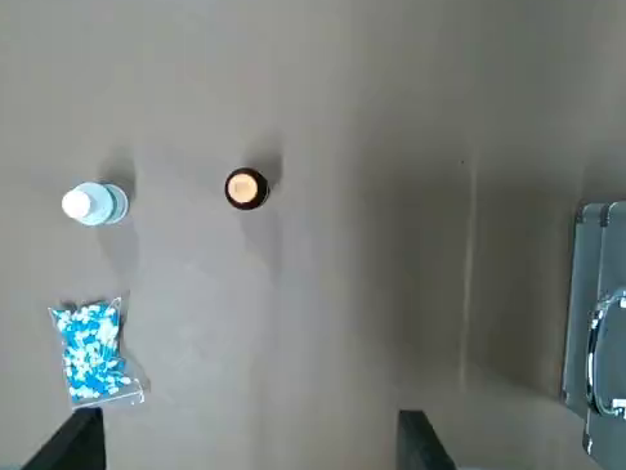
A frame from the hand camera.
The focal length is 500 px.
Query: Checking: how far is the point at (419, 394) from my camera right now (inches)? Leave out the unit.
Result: 24.4
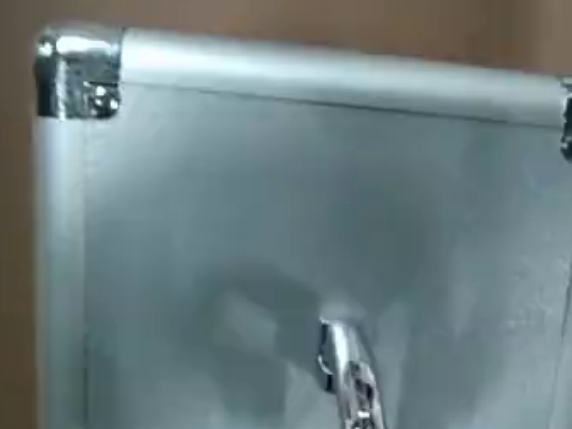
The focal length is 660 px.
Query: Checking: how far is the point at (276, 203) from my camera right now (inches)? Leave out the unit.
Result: 6.6
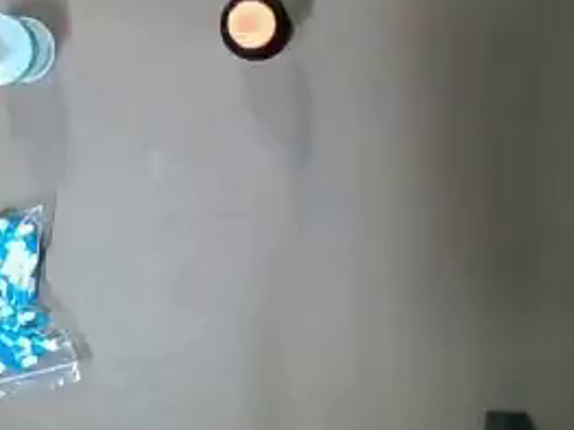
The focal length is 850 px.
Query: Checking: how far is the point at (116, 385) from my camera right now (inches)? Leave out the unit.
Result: 25.4
